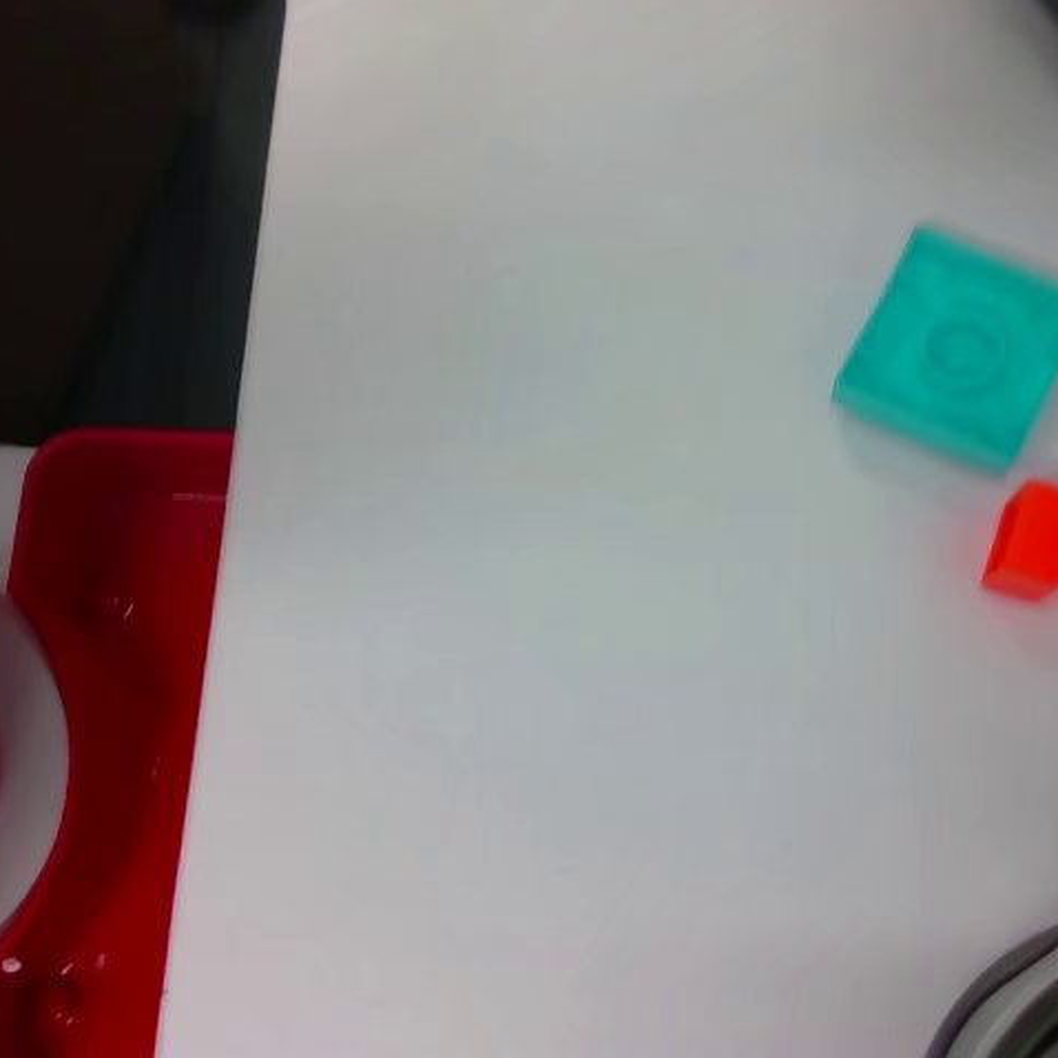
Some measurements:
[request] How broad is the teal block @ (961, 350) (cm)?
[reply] The teal block @ (961, 350) is approximately 3.1 cm in width.
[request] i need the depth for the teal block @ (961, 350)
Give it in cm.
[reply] From the viewpoint of this photo, the teal block @ (961, 350) is 22.7 cm away.
